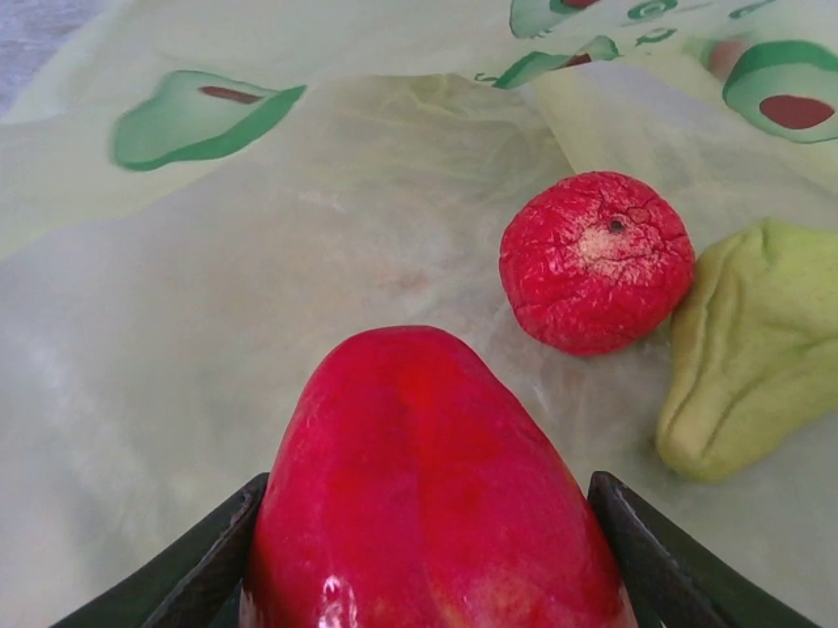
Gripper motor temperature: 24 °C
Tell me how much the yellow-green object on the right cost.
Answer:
Can't tell from the photo.
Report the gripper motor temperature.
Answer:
The gripper motor temperature is 24 °C.
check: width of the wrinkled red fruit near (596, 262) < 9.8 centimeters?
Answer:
Yes
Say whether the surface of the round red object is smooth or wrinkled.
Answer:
Its surface is wrinkled.
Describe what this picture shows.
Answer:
A glossy red object sits between dark gripper fingers, with a round red object and a yellow-green one resting on a pale, translucent printed sheet.
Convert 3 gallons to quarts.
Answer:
12 quarts
